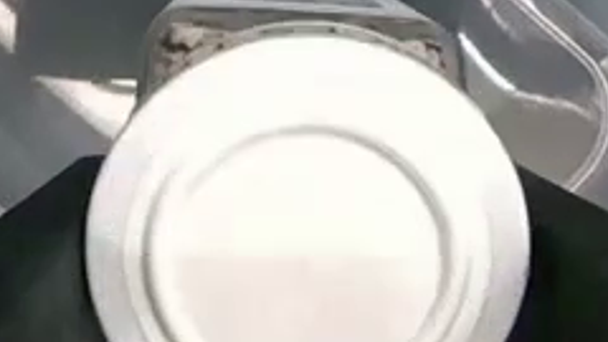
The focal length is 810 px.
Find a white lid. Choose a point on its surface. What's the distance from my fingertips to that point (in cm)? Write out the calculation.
Where the fingertips would meet: at (304, 195), depth: about 10.9 cm
White lid: at (310, 239), depth: about 8.2 cm
Ahead = object depth - fingertip depth = 8.2 - 10.9 = -2.7 cm
Right of the fingertips: about -0.2 cm
Down from the fingertips: about 0.0 cm
Distance = sqrt(ahead^2 + right^2 + down^2) = sqrt((-2.7)^2 + (-0.2)^2 + 0.0^2) = 2.7 cm
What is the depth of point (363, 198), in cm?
8.2
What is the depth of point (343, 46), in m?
0.08
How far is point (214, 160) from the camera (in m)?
0.08
